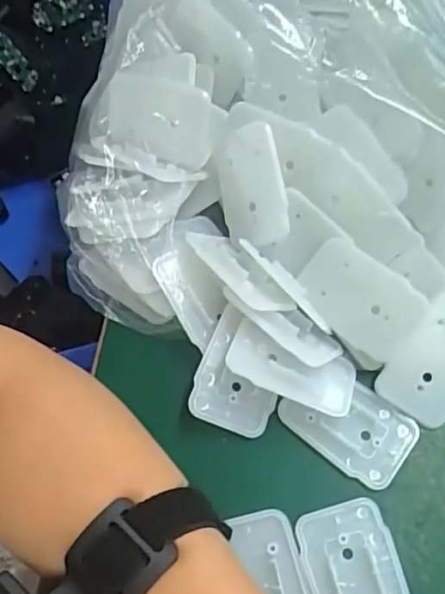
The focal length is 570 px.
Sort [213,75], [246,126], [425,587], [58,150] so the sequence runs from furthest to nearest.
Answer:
1. [58,150]
2. [213,75]
3. [246,126]
4. [425,587]

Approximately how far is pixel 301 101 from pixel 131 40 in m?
0.107

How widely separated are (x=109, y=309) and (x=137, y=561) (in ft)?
0.521

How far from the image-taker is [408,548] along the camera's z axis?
275mm

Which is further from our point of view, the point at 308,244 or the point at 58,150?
the point at 58,150

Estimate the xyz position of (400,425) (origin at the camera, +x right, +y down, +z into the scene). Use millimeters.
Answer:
(95, 69, 299)

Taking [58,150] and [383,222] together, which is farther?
[58,150]

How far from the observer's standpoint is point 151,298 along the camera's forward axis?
1.062ft

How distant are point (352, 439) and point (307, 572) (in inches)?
2.71

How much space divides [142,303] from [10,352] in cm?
7.8

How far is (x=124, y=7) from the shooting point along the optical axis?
402 millimetres

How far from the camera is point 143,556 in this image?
216 mm

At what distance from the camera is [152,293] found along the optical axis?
1.062 ft

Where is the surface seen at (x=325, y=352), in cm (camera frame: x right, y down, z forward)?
(5.6, 3.0, 30.8)

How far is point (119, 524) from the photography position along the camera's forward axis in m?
0.225

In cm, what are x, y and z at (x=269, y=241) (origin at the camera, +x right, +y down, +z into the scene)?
(2.7, -3.2, 33.0)

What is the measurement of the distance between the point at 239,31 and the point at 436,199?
0.510 feet

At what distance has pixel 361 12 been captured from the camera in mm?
348

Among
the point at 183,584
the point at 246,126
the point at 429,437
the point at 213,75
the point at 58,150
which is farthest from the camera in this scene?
the point at 58,150

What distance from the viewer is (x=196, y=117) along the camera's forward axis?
1.090 feet

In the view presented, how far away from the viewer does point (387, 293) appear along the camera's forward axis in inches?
11.97

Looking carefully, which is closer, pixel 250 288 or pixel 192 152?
pixel 250 288

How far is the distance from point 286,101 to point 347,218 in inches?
3.45
